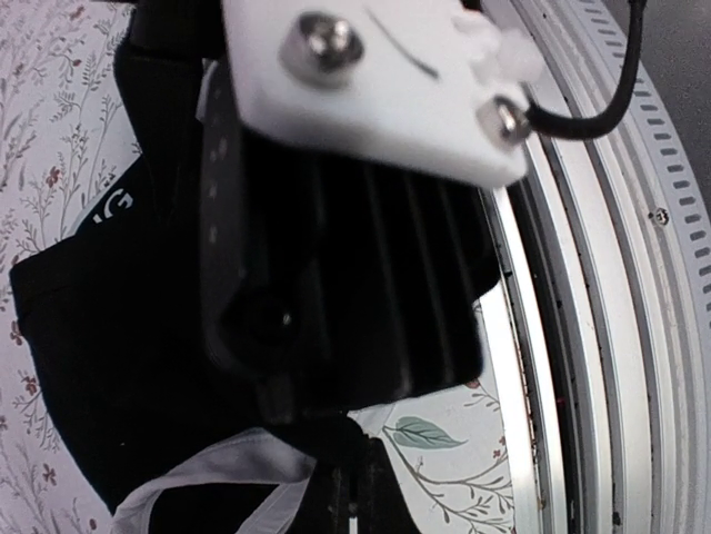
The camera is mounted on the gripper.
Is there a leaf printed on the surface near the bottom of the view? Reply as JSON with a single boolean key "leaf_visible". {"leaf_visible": true}
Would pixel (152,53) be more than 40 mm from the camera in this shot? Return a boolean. True
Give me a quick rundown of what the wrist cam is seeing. A black gripper with a white bracket and metal screws fills the middle of the view, partly blurred. Behind it, a dark piece of fabric with some pale trim lies on a white surface with a botanical print. Silvery metal rails curve down the right side, with a grey area beyond them.
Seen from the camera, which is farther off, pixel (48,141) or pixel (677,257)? pixel (48,141)
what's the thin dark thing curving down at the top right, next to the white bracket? a black cable
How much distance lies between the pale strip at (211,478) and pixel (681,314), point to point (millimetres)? 256
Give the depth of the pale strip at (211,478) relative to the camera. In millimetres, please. 136
